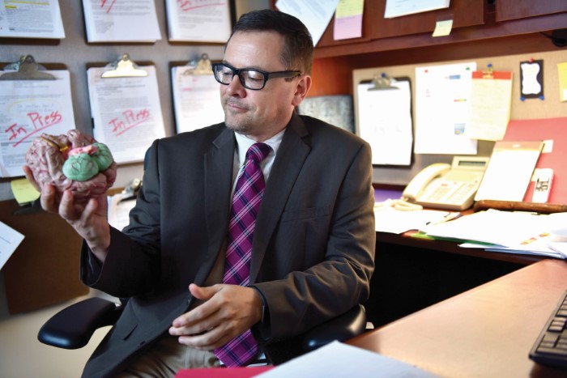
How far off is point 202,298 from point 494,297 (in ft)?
1.75

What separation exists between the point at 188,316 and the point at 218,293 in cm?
8

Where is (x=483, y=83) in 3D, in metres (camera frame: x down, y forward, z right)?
(-0.36, 2.02, 0.68)

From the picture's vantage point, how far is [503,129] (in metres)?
1.99

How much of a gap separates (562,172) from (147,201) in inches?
48.1

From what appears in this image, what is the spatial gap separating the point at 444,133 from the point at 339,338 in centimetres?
120

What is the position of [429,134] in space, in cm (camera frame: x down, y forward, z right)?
(-20, 220, 54)

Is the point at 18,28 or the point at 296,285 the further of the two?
the point at 18,28

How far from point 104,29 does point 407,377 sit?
1.59 m

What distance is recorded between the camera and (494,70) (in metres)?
2.00

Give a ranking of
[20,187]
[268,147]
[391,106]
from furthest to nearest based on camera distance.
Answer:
[391,106], [20,187], [268,147]

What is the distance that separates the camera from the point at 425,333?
930 millimetres

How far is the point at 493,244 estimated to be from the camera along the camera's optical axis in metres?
1.48

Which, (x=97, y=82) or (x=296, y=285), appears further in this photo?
(x=97, y=82)

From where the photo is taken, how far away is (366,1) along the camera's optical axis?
77.9 inches

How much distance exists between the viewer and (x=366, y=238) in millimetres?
1450

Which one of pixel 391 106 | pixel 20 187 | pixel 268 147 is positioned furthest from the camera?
pixel 391 106

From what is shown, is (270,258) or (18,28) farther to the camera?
(18,28)

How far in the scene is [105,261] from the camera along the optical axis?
4.19ft

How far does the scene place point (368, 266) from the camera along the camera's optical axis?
1423mm

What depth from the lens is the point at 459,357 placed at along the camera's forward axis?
0.84 meters

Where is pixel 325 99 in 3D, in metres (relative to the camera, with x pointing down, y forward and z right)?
(-0.35, 2.37, 0.17)

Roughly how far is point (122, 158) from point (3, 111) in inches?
15.6
